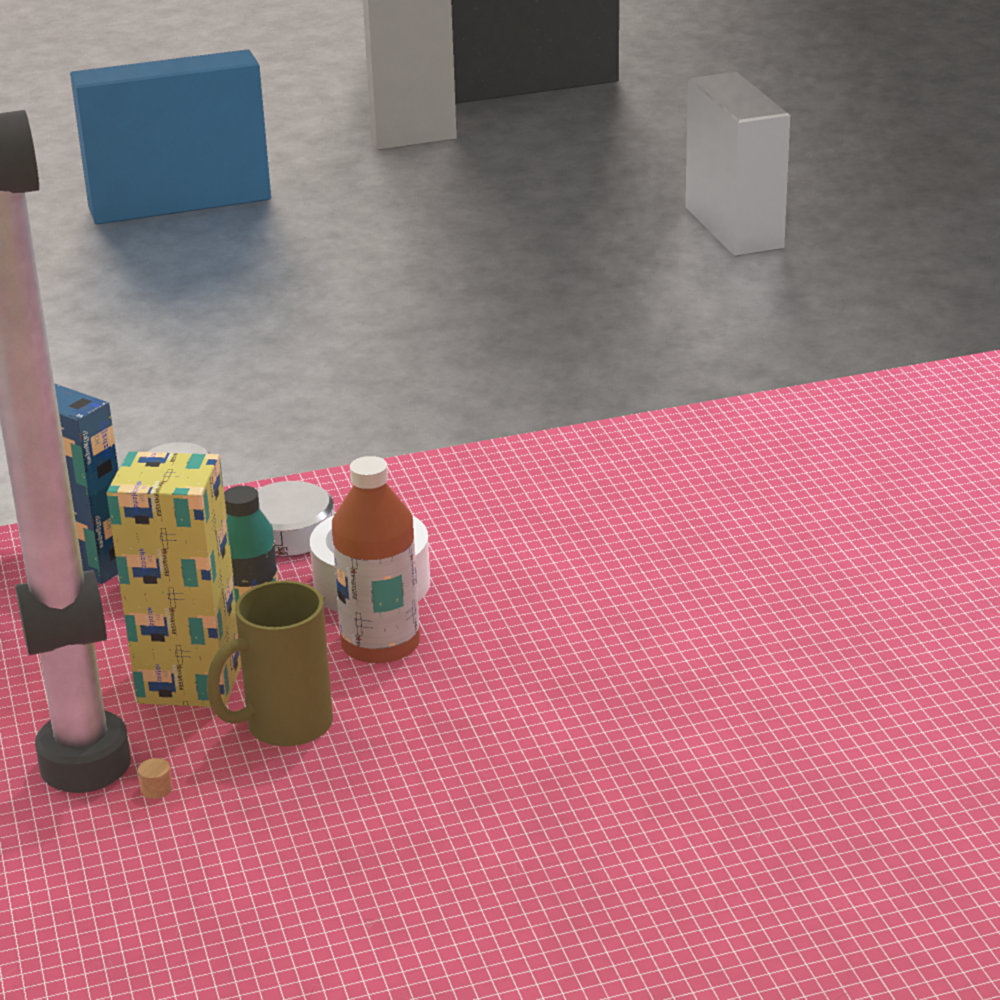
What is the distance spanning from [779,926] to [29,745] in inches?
24.19

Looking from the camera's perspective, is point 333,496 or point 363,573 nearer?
point 363,573

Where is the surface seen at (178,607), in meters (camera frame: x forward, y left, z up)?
(1.667, 0.255, -0.085)

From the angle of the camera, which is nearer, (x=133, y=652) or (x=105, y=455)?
(x=133, y=652)

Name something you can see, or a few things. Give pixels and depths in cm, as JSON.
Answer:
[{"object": "box", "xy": [174, 574], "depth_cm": 165.1}, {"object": "bottle", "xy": [375, 568], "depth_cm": 171.4}]

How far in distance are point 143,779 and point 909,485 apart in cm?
79.3

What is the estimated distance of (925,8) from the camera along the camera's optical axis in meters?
5.140

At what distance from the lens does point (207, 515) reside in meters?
1.633

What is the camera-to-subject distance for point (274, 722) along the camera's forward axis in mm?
1657

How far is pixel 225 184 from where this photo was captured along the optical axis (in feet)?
13.686

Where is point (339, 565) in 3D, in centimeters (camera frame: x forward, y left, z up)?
(173.0, 13.2, -5.4)

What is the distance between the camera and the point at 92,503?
6.025ft

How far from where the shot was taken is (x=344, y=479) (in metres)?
2.027

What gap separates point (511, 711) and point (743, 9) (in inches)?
148.83

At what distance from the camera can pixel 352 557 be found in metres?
1.713

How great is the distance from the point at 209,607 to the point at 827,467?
0.661 meters

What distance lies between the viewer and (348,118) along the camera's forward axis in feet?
15.094

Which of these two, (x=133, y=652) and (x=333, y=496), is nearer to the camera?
(x=133, y=652)
